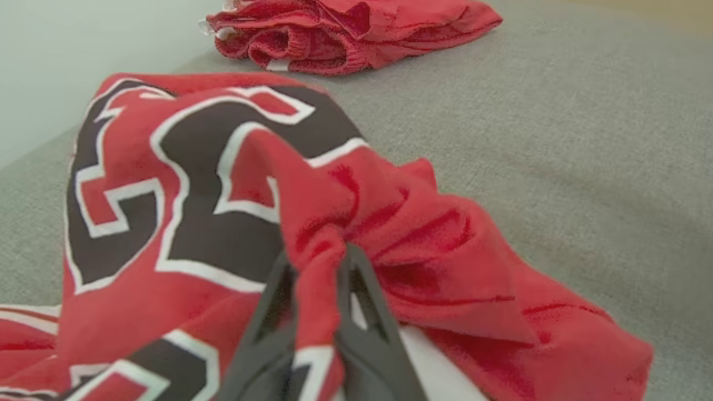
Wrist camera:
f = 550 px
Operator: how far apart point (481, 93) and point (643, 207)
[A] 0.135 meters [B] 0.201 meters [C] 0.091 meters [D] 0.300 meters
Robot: [A]
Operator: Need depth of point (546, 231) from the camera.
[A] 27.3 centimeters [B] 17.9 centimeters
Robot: [A]
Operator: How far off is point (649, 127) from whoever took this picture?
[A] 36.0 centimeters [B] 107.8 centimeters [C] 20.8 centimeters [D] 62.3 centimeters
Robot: [A]
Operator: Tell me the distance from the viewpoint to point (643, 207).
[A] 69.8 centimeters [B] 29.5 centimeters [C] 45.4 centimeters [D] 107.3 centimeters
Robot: [B]
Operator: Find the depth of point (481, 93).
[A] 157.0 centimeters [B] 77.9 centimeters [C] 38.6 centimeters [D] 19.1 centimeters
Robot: [C]
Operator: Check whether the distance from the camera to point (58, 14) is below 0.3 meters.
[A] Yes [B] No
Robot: [B]
